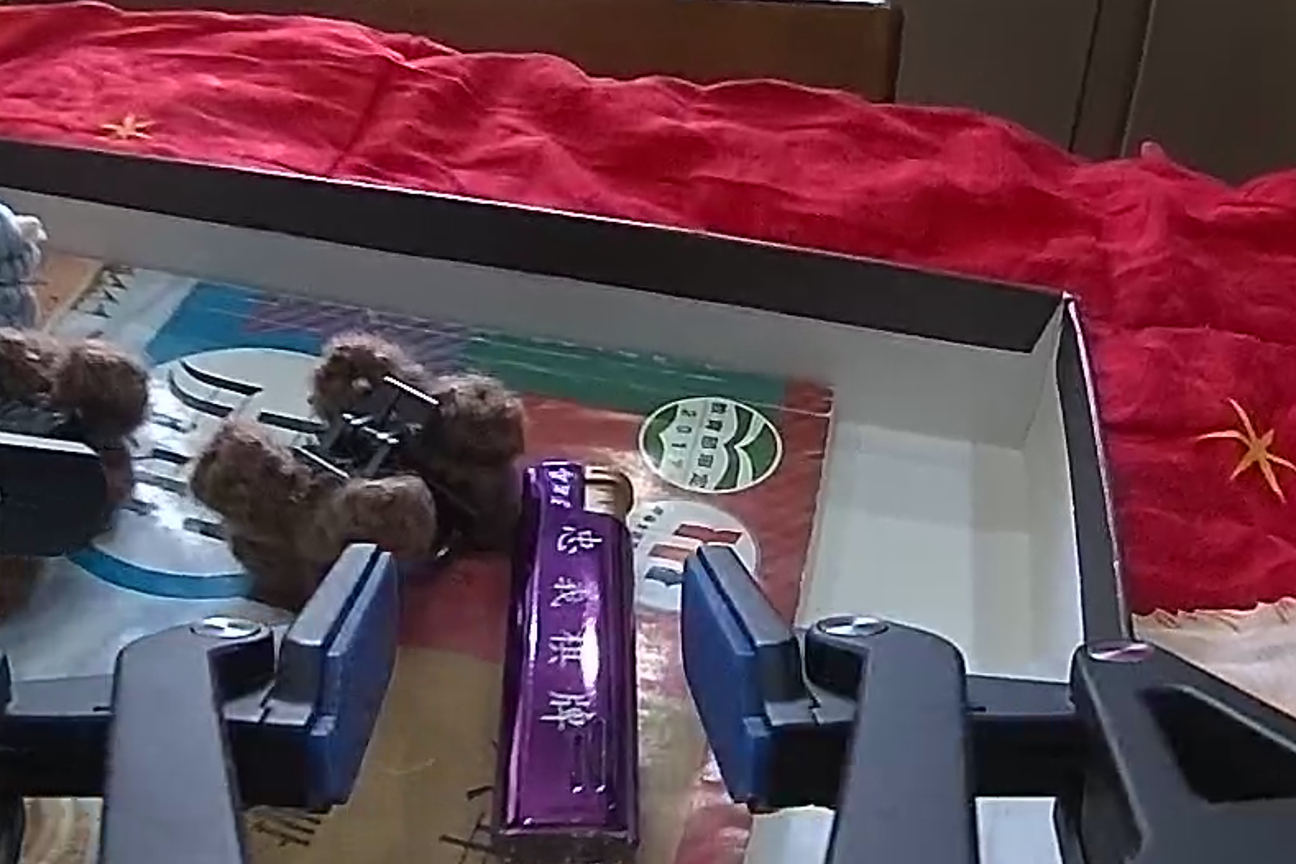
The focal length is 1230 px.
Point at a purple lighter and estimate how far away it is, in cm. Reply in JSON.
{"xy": [564, 794], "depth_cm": 16.6}
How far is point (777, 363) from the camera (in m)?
0.264
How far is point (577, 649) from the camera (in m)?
0.189
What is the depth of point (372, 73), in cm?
41.1
